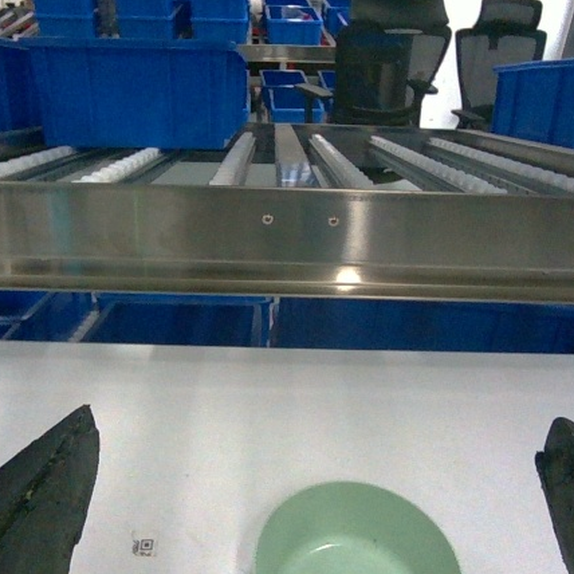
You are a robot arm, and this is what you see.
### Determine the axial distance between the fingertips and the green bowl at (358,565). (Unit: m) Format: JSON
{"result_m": 0.145}

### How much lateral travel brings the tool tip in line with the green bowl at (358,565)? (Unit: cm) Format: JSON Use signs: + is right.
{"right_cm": 4.5}

